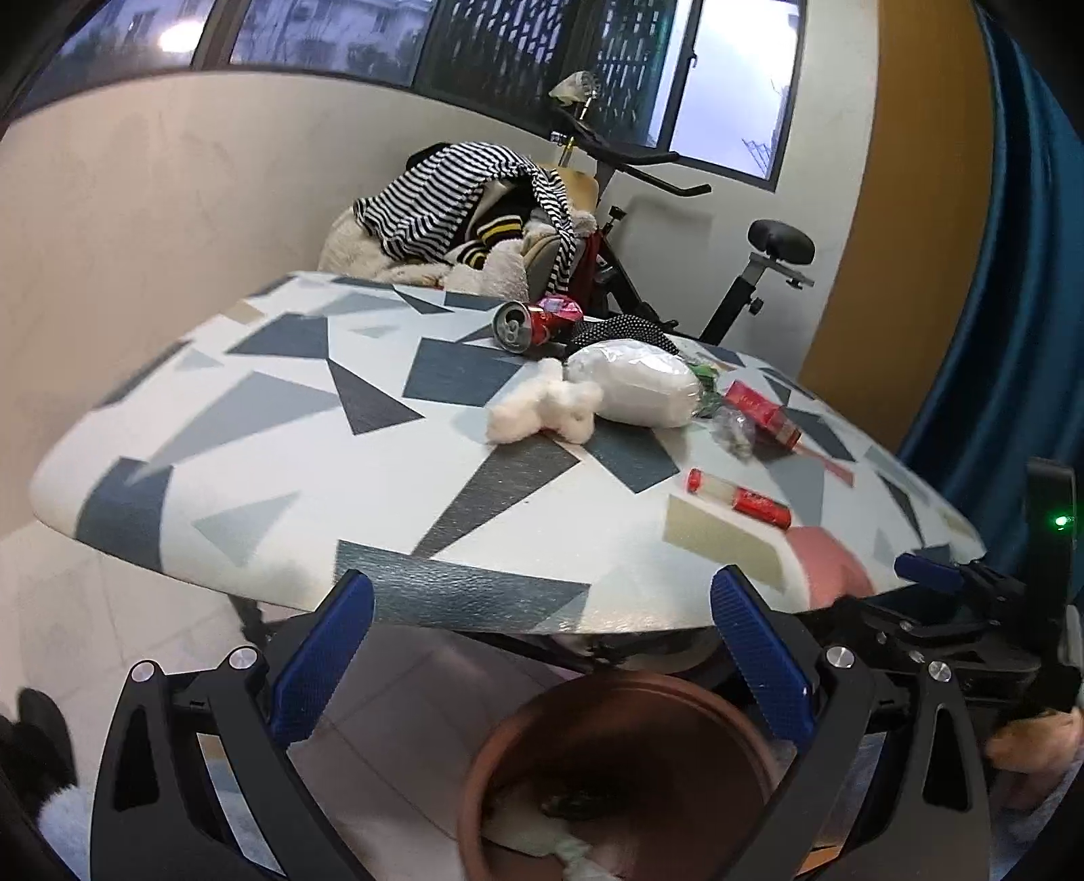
If you stretched a string from the white plastic bag at (x=649, y=387) straight to the crushed red can at (x=521, y=325), how long would it be, in centimetres? No need to be exact. Format: JSON
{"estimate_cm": 18}
need width of the crushed red can at (x=521, y=325)
Use centimetres. No need to be exact. Format: JSON
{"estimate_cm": 4}
Range to the white plastic bag at (x=649, y=387), in centimetres? No need to be exact. Format: JSON
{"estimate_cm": 29}
Tell me the actual length of the white plastic bag at (x=649, y=387). Use centimetres. No need to be exact. Format: JSON
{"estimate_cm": 10}
How wide is the white plastic bag at (x=649, y=387), so I know how far to open the claw, in centimetres? No need to be exact. Format: JSON
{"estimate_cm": 6}
